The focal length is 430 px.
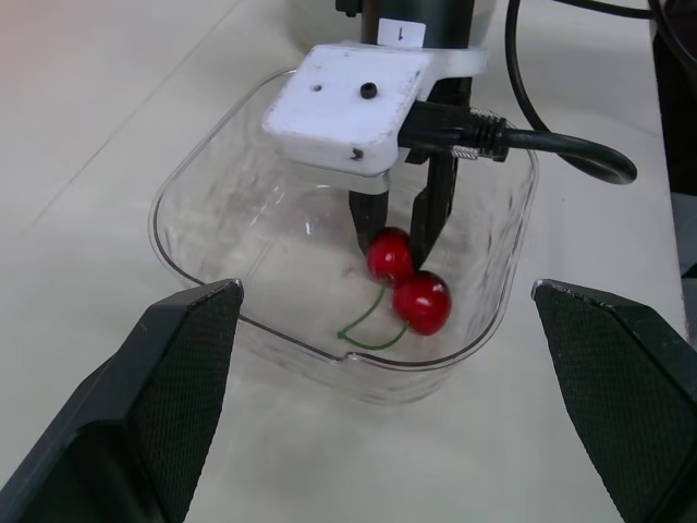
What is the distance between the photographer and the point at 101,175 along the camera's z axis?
27.8 cm

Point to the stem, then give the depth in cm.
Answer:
(375, 348), 22.3 cm

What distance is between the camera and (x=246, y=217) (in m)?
0.27

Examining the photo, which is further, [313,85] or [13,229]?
[13,229]

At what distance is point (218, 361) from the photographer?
8.5 cm

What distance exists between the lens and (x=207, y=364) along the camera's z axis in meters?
0.08

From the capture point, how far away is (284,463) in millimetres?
190

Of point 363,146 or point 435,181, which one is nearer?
point 363,146

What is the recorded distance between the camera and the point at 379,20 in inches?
6.34

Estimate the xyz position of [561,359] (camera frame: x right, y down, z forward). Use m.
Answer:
(0.045, 0.021, 0.090)

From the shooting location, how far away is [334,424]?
0.658ft

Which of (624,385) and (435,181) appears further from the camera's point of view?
(435,181)

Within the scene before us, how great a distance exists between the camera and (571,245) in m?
0.26

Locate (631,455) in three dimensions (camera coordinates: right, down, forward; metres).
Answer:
(0.045, 0.032, 0.068)

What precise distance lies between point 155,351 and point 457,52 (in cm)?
15.1

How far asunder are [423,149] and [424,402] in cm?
12.7

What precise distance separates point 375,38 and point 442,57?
0.03 meters

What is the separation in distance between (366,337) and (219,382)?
148mm
